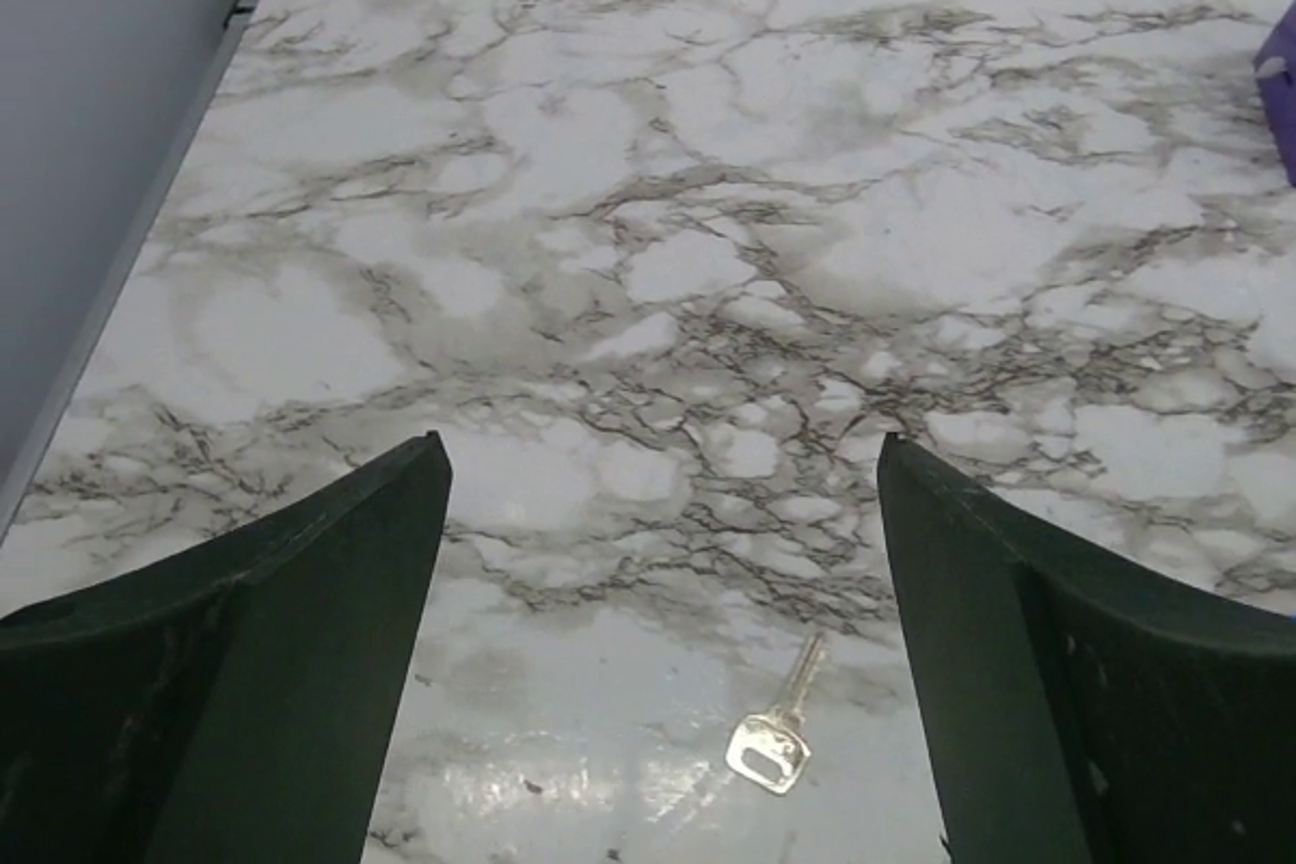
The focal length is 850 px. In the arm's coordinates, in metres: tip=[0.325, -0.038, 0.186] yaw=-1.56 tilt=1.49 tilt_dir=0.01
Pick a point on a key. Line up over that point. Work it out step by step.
Key: pixel (770, 754)
Where the gripper would land: (692, 696)
Gap right in the image: about 0.026 m
Gap up in the image: about -0.018 m
Image right, in the arm's axes = (cos(yaw), sin(yaw)) = (cos(-1.56), sin(-1.56)) = (0.011, -1.000)
Image up, in the arm's axes = (-sin(yaw), cos(yaw)) = (1.000, 0.011)
Move = gap right * image right + gap up * image up = 0.026 * (0.011, -1.000) + (-0.018) * (1.000, 0.011) = (-0.018, -0.026) m
Goal = tip + move = (0.325, -0.038) + (-0.018, -0.026) = (0.307, -0.064) m
Distance to move = sqrt((-0.018)^2 + (-0.026)^2) = 0.032 m
Lined up before the move (within 0.02 m)? 0.032 >= 0.02, so no
